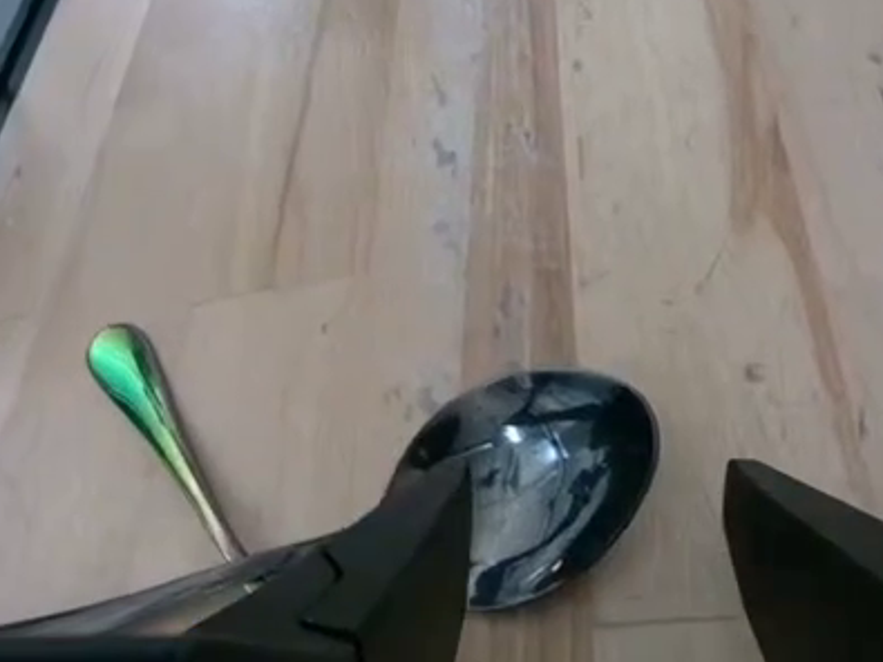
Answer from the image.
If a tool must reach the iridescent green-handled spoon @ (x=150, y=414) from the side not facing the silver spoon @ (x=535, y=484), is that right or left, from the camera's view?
left
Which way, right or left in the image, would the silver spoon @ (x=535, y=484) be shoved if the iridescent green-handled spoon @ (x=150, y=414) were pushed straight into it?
right
